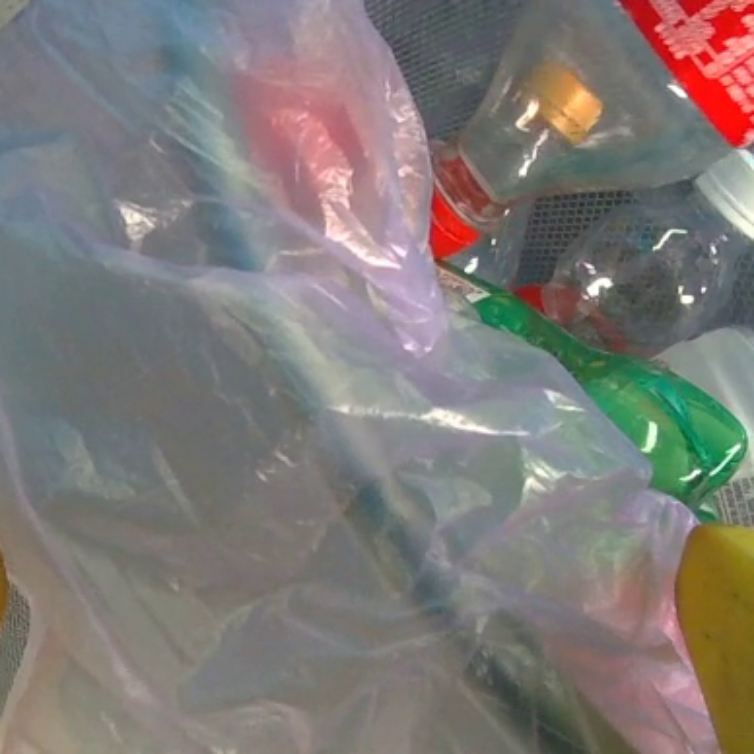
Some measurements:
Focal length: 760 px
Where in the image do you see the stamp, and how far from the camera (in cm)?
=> I can't see the stamp here.
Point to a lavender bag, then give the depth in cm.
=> [230, 306], 8.4 centimeters
